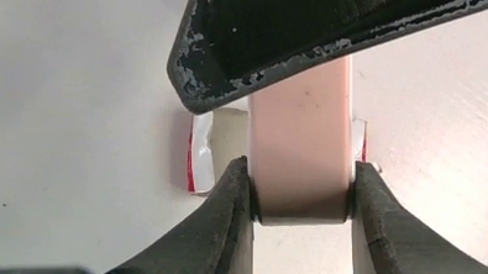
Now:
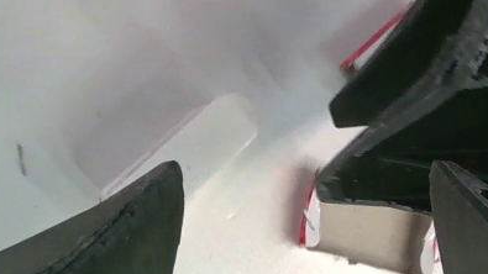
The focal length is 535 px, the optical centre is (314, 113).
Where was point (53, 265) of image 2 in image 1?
on the gripper
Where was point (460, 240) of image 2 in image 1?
on the gripper
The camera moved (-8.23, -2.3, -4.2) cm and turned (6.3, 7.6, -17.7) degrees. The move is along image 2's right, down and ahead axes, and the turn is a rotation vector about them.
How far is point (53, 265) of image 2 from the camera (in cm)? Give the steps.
In image 1: it moves with the camera, so can't triangulate
Depth by eye ≈ 7.9 cm
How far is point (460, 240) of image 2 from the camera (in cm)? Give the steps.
In image 1: it moves with the camera, so can't triangulate
Depth by eye ≈ 12.0 cm
